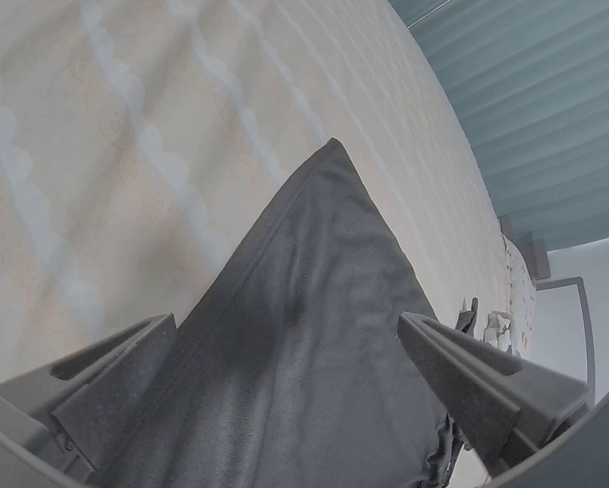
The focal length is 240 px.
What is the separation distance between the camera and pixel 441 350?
73 millimetres

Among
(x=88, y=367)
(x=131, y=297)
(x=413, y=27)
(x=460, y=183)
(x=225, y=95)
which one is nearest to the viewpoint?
(x=88, y=367)

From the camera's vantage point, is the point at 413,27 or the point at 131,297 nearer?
the point at 131,297

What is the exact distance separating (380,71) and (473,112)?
3.861 ft

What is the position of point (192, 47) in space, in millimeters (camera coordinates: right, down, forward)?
(-85, -146, 134)

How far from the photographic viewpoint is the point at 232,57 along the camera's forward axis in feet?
0.518

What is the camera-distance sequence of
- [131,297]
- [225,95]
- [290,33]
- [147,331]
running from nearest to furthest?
[147,331] → [131,297] → [225,95] → [290,33]

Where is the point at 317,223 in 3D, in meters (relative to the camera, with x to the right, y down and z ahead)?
(0.010, -0.016, 0.192)

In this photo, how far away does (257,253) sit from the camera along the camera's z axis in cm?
15.7

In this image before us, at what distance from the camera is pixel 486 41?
79.9 cm

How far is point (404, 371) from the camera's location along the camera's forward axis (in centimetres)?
26.0

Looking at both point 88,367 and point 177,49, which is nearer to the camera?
point 88,367

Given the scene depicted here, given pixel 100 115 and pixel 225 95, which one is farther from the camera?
pixel 225 95

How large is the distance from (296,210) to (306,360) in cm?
11.1

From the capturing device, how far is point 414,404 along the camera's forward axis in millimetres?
275

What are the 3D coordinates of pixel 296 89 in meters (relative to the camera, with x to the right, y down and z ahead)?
(-0.006, -0.149, 0.206)

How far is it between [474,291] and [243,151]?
635 millimetres

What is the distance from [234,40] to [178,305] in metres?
0.215

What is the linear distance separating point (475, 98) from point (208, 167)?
1.548m

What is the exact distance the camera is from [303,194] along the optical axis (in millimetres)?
191

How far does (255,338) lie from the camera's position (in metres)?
0.145

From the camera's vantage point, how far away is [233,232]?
15.0 cm

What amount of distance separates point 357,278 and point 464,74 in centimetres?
145.9
